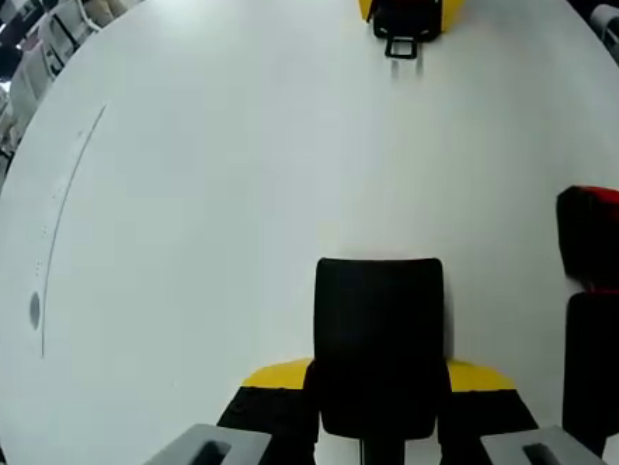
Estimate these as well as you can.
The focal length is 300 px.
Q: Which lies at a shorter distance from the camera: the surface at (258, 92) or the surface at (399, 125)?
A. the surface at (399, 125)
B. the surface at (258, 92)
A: A
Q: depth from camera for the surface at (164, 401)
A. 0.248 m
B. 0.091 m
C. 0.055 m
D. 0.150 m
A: D
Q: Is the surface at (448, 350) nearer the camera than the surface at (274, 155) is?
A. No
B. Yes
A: B
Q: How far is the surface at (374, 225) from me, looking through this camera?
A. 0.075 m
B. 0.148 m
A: B
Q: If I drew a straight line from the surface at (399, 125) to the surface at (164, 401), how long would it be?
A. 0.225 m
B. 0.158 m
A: A
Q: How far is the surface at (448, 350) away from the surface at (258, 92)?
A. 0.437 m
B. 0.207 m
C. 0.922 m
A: B
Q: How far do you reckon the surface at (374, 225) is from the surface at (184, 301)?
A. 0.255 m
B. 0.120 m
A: B
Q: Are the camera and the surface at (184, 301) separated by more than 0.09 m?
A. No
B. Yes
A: B
